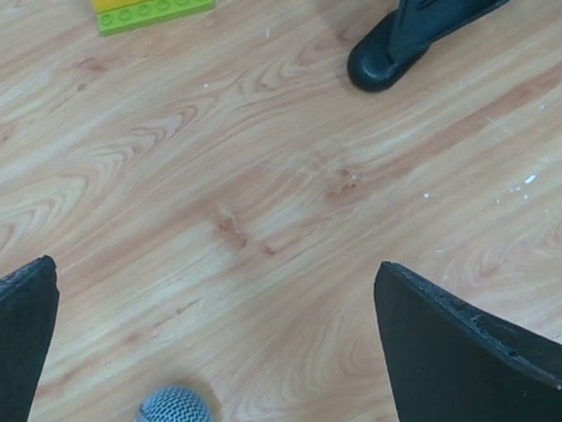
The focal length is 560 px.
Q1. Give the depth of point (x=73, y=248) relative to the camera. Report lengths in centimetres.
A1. 40.6 cm

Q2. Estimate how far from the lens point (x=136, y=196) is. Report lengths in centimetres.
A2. 41.3 cm

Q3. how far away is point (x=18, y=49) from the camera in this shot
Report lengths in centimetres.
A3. 45.0 cm

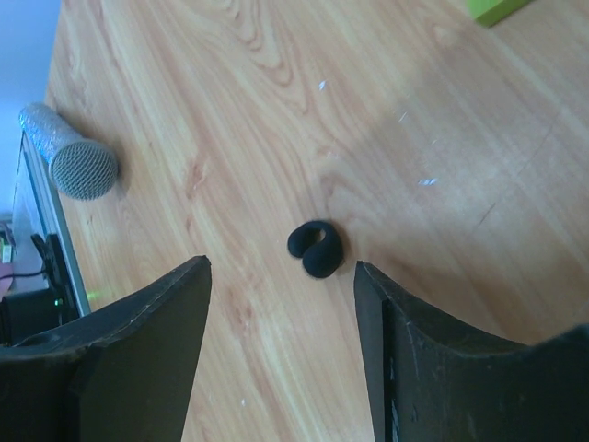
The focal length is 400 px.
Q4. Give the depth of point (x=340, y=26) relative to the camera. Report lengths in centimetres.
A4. 15.8 cm

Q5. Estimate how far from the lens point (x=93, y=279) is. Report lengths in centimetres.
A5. 43.1 cm

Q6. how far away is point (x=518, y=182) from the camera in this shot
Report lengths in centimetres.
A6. 11.6 cm

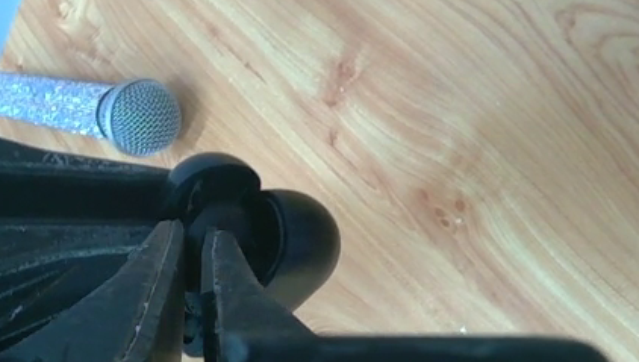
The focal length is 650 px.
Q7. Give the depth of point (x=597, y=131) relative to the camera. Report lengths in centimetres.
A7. 28.2 cm

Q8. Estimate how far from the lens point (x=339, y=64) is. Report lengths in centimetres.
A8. 35.2 cm

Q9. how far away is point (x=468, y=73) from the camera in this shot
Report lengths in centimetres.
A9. 31.2 cm

